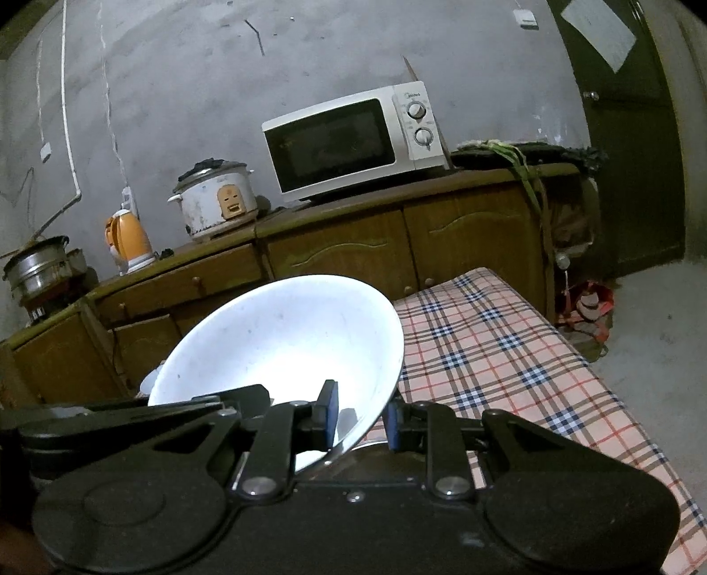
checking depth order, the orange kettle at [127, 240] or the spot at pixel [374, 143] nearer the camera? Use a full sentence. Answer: When the orange kettle at [127, 240] and the spot at pixel [374, 143] are compared by distance to the camera, the closer is the spot at pixel [374, 143].
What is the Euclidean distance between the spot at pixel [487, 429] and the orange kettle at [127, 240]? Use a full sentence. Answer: The segment joining the spot at pixel [487, 429] and the orange kettle at [127, 240] has a length of 129.0 centimetres.
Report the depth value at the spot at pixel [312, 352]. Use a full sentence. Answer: The camera is separated from the spot at pixel [312, 352] by 20.2 centimetres.
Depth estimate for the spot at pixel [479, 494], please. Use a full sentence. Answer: The range from the camera to the spot at pixel [479, 494] is 5.2 centimetres.
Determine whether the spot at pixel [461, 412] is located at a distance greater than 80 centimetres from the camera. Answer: no
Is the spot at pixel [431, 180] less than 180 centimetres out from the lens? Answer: yes
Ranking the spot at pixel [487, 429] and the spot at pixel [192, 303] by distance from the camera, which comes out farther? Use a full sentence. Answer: Out of the spot at pixel [487, 429] and the spot at pixel [192, 303], the one further from the camera is the spot at pixel [192, 303].
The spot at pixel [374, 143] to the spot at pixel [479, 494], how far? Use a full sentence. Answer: The segment joining the spot at pixel [374, 143] and the spot at pixel [479, 494] has a length of 88.9 centimetres.
